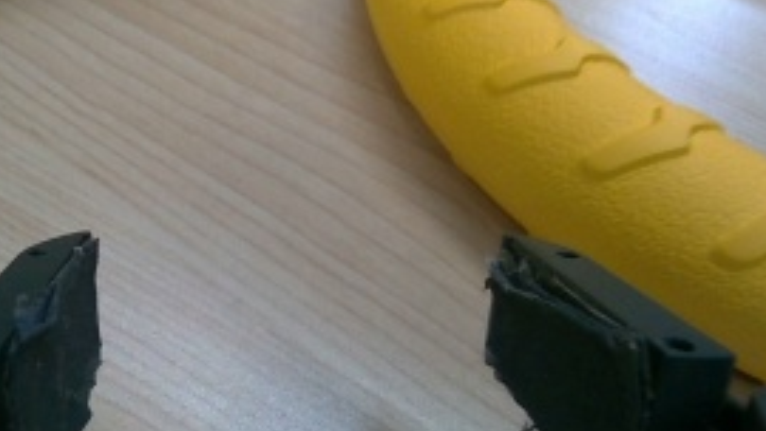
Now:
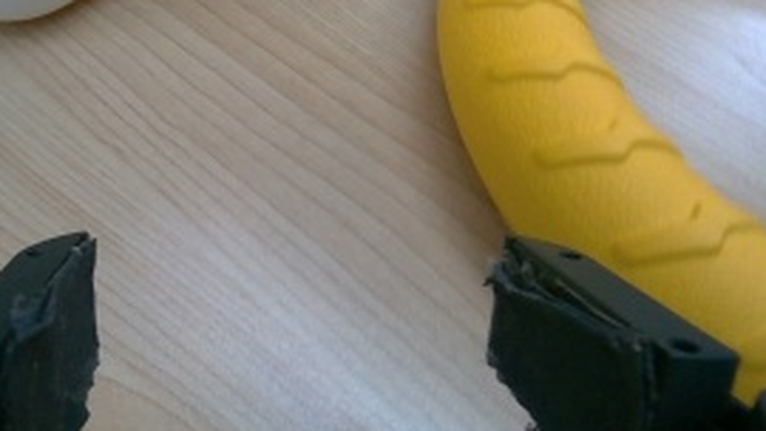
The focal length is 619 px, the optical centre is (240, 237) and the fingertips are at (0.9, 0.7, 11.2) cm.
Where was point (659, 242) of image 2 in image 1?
[627, 148]
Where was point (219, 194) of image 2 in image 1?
[153, 169]
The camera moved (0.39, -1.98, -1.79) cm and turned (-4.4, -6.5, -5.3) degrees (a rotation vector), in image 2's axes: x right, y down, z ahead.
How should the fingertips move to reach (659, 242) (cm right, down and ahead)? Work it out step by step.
In image 1: (627, 148)
Lens distortion: small
Corrected for the turn = (627, 148) rotated by (4.4, 6.5, 5.3) degrees = (748, 133)
Disparity in y = 133 − 242 = -109 px
Pixels from centre = 133 − 237 = -104 px
Depth = (focal length × move down − pixels from centre × move ahead) ÷ disparity = (619 × (-1.98) − (-104) × (-1.79)) ÷ (-109) = (-1225.62 − 186.16) ÷ (-109) = -1411.78 ÷ (-109) = 13.0 cm
Right of the camera = (x − centre x) × depth ÷ focal length = (659 − 240) × 13.0 ÷ 619 = 8.8 cm
Down from the camera = (y − centre y) × depth ÷ focal length = (242 − 237) × 13.0 ÷ 619 = 0.1 cm
Offset = (right, down, depth) − fingertips = (8.8, 0.1, 13.0) − (0.9, 0.7, 11.2) = (7.9, -0.6, 1.8) cm
Would the fingertips close on that exact spot? no
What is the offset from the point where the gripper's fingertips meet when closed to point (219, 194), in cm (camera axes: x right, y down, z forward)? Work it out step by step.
In image 1: (153, 169)
Lens distortion: small
Corrected for the turn = (153, 169) rotated by (4.4, 6.5, 5.3) degrees = (232, 117)
Disparity in y = 117 − 194 = -77 px
Pixels from centre = 117 − 237 = -120 px
Depth = (focal length × move down − pixels from centre × move ahead) ÷ disparity = (619 × (-1.98) − (-120) × (-1.79)) ÷ (-77) = (-1225.62 − 214.8) ÷ (-77) = -1440.42 ÷ (-77) = 18.7 cm
Right of the camera = (x − centre x) × depth ÷ focal length = (219 − 240) × 18.7 ÷ 619 = -0.6 cm
Down from the camera = (y − centre y) × depth ÷ focal length = (194 − 237) × 18.7 ÷ 619 = -1.3 cm
Offset = (right, down, depth) − fingertips = (-0.6, -1.3, 18.7) − (0.9, 0.7, 11.2) = (-1.5, -2.0, 7.5) cm
Would the fingertips close on that exact spot? no
